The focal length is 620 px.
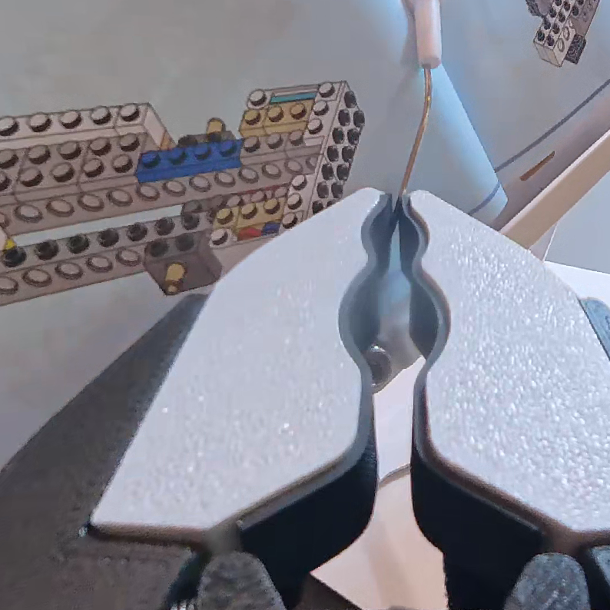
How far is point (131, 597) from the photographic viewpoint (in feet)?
0.21

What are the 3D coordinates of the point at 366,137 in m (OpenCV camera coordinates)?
(0.015, -0.039, 0.134)

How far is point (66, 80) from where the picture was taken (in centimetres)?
11.0

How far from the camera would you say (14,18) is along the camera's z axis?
10.5 centimetres

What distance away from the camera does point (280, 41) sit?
123 millimetres

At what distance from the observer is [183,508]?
71 millimetres

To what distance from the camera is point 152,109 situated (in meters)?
0.12

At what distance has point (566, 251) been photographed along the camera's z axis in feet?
1.25

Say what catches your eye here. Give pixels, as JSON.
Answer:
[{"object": "wire page clip", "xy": [429, 24]}]

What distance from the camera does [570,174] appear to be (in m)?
0.17
